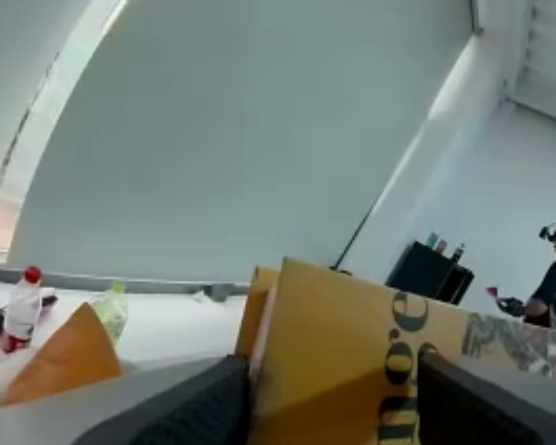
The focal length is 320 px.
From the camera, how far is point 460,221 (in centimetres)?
251.3

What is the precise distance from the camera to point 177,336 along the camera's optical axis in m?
0.996

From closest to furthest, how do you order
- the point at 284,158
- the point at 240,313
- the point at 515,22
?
1. the point at 284,158
2. the point at 240,313
3. the point at 515,22

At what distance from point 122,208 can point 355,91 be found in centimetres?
98.0

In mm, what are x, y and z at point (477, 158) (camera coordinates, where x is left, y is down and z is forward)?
(-1805, -573, 2498)

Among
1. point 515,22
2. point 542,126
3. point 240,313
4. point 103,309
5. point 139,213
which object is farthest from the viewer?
point 542,126

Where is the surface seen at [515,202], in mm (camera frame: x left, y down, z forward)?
(-2030, -146, 2274)

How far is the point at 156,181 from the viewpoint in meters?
0.832

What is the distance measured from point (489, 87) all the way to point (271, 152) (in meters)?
1.939

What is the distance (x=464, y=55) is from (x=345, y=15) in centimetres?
142.7

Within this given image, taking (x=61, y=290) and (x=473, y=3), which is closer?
(x=61, y=290)

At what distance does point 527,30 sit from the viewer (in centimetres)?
165.8

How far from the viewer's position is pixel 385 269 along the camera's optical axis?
207.4 cm

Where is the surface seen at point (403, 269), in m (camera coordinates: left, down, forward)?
(-0.908, 0.357, 2.190)

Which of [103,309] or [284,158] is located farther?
[284,158]

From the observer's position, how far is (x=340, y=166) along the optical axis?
4.767 ft

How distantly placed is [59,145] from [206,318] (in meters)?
0.795

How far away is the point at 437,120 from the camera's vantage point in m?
1.837

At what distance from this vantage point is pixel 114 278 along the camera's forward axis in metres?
0.889

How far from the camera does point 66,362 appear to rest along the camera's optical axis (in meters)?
0.437

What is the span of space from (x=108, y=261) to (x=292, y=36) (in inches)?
32.90

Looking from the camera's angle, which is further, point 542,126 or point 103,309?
point 542,126

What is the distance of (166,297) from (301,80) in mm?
906
